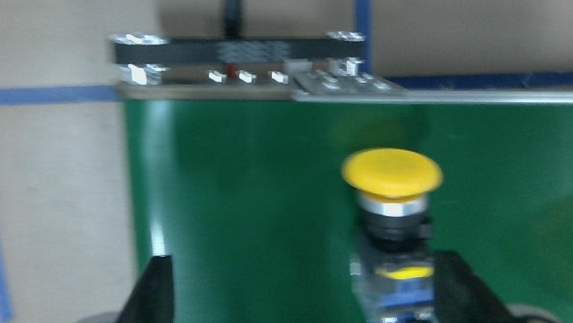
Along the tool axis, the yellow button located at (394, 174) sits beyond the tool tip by 4.8 centimetres.
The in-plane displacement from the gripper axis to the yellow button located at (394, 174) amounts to 4.6 centimetres right and 2.0 centimetres up.
